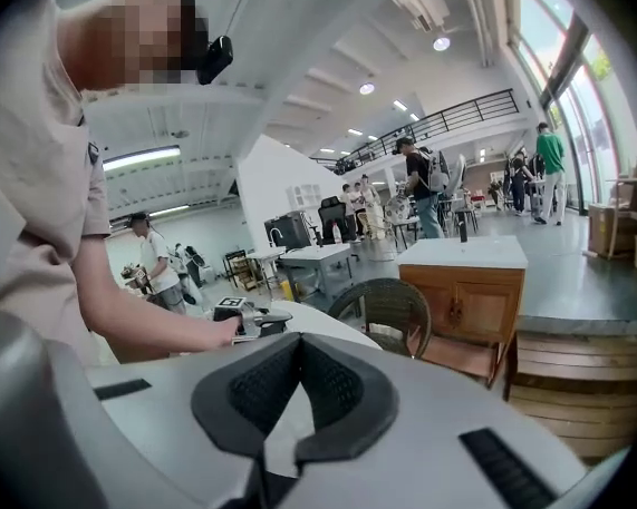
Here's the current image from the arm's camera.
**Give the depth of the spot at pixel (288, 316) relative to the camera. Answer in a sentence.**
That's 0.41 m.

**Give the depth of the spot at pixel (417, 129) relative to the camera. Answer in a sentence.**
That's 4.49 m.

**Give the depth of the spot at pixel (167, 164) relative to the camera. Answer in a sentence.**
That's 2.29 m.

**Give the depth of the spot at pixel (235, 326) relative to the camera. Answer in a sentence.**
That's 0.33 m.

**Give the depth of the spot at pixel (170, 185) relative to the camera. Answer in a sentence.**
That's 3.03 m.

**Give the depth of the spot at pixel (212, 105) relative to the camera. Answer in a sentence.**
That's 1.49 m.

